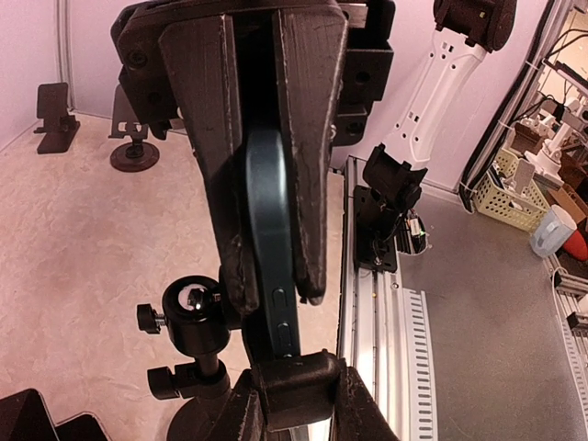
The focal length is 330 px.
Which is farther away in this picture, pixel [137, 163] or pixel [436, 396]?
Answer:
pixel [137, 163]
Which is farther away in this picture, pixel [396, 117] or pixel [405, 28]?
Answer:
pixel [396, 117]
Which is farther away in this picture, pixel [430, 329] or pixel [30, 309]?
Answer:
pixel [430, 329]
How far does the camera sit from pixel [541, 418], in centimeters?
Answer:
approximately 32.4cm
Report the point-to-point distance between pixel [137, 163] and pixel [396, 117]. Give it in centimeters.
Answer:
approximately 51.7cm
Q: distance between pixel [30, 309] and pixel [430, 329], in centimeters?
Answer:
approximately 53.2cm
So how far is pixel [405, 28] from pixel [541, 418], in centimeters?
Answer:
approximately 70.4cm
